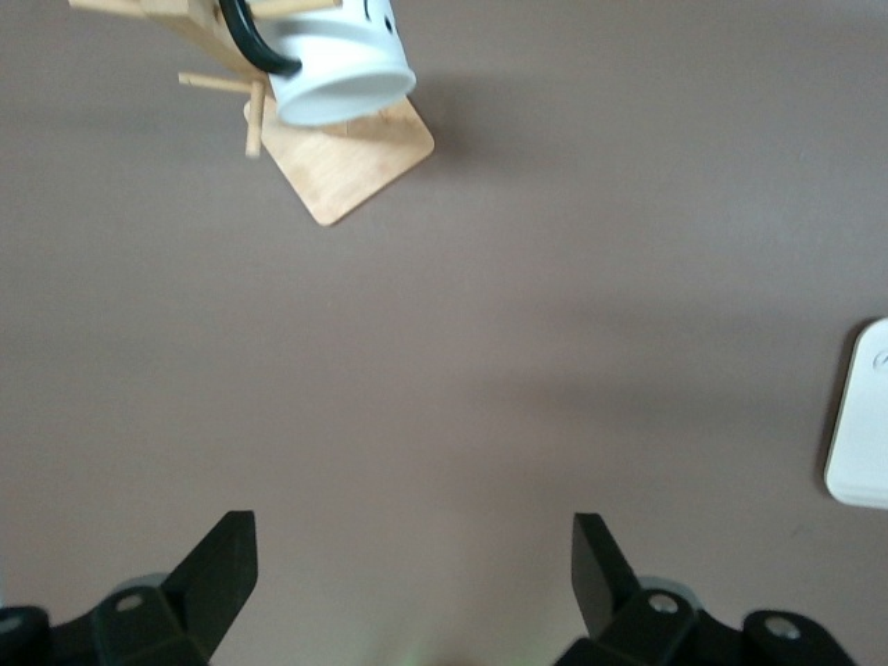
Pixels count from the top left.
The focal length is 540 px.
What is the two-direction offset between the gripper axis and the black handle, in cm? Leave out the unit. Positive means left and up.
9.7, 21.0
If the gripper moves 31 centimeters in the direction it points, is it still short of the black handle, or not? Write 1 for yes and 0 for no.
0
